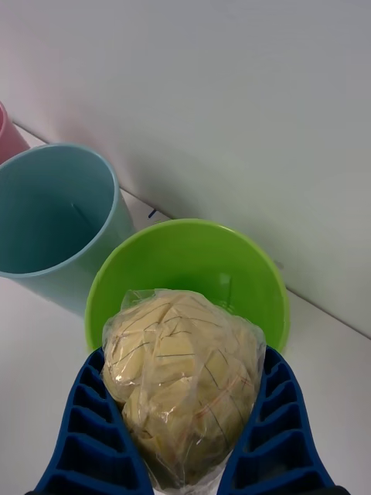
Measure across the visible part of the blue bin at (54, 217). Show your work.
Actual span ≈ 16.8 cm
Opposite edges: (24, 286), (91, 150)
Span in the image = √((91 - 24)² + (286 - 150)²) = 152 px
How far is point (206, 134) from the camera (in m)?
0.34
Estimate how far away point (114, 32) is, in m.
0.31
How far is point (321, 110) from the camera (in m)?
0.24
